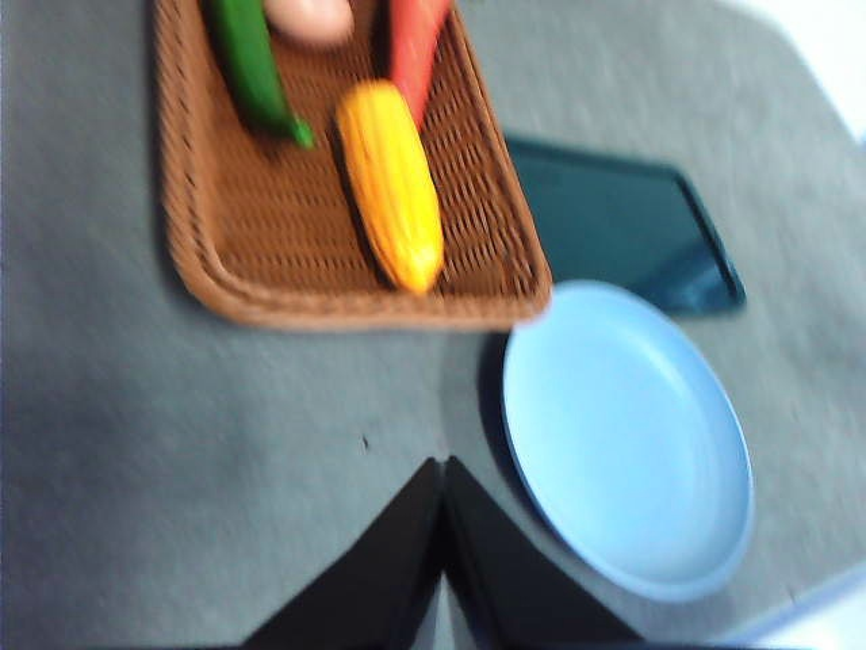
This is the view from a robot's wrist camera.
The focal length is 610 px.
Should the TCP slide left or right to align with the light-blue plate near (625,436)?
right
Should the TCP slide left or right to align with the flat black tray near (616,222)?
right
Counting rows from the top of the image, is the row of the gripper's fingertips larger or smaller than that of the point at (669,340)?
larger
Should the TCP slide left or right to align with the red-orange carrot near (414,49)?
left
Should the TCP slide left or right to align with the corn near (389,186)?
left
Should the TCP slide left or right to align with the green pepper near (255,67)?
left
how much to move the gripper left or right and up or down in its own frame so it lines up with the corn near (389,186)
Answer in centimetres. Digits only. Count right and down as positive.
[-3.1, -2.5]
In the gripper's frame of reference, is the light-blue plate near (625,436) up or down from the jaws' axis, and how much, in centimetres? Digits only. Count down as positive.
13.9
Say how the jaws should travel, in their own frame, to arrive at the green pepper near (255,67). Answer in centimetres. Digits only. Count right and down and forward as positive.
[-10.6, -8.6, 26.8]
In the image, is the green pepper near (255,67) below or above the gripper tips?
above
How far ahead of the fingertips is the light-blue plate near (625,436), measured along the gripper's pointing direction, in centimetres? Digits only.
24.9
